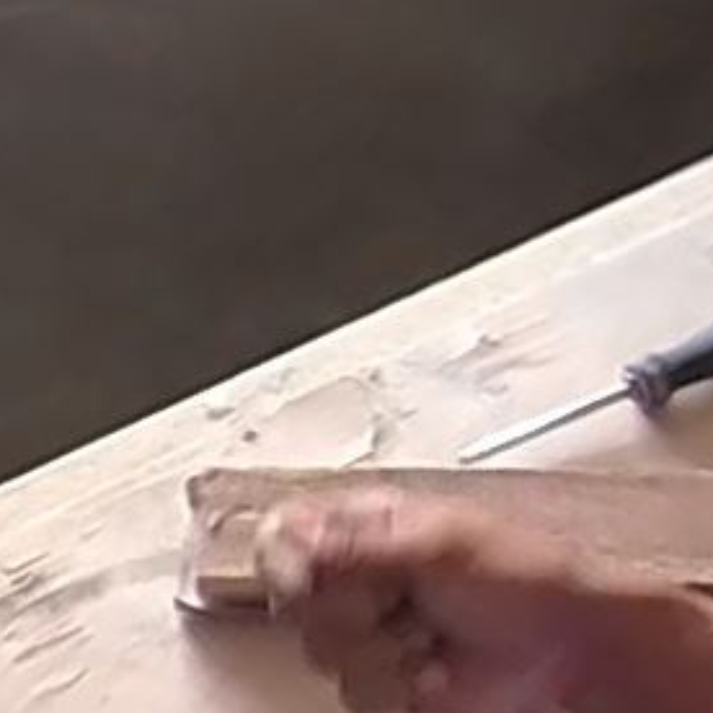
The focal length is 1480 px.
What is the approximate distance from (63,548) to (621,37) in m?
1.019

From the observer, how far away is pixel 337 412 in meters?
0.726

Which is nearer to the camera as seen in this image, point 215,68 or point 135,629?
point 135,629

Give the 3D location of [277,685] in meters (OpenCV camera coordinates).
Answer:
(-0.035, 0.146, 0.649)

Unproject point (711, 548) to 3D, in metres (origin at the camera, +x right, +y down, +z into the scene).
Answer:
(0.154, 0.084, 0.648)

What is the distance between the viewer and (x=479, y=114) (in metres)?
1.631

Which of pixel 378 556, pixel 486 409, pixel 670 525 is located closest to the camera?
pixel 378 556

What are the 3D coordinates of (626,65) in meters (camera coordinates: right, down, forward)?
(0.274, -0.294, 1.556)

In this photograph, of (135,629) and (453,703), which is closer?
(453,703)

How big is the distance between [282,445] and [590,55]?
3.108ft

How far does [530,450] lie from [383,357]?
8.8cm

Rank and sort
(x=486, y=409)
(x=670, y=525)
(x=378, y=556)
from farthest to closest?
(x=486, y=409) > (x=670, y=525) > (x=378, y=556)

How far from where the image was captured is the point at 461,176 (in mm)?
1690

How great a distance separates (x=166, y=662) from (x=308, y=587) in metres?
0.157

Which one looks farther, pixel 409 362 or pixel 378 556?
pixel 409 362

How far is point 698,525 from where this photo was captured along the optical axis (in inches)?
25.59

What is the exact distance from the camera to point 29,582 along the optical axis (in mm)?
674

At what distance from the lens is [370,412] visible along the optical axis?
0.727 m

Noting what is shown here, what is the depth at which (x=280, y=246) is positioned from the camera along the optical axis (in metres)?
1.753

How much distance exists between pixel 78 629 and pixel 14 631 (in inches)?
1.19

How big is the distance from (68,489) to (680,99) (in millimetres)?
1055

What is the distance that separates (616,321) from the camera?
0.756m

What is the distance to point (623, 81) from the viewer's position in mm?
1570
